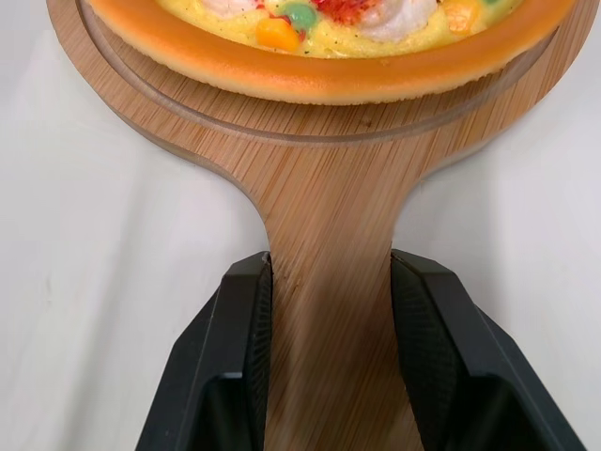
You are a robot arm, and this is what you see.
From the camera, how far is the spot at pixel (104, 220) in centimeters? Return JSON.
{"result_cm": 11.1}
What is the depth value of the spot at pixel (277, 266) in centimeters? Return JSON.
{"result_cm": 9.2}
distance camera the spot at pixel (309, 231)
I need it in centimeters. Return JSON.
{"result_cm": 9.5}
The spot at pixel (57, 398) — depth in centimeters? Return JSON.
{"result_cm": 9.3}
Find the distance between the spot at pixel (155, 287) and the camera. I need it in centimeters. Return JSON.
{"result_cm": 10.3}
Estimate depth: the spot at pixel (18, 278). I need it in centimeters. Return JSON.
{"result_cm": 10.3}
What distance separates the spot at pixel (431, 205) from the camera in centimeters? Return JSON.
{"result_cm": 11.0}
